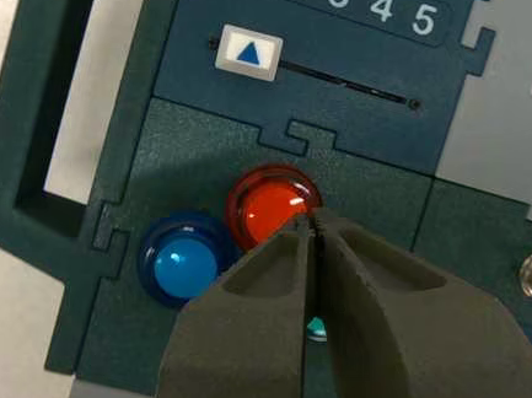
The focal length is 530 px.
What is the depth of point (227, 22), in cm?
17.1
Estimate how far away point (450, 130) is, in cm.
18.3
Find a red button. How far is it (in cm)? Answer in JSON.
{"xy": [275, 193], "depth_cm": 17.1}
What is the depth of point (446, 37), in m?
0.179
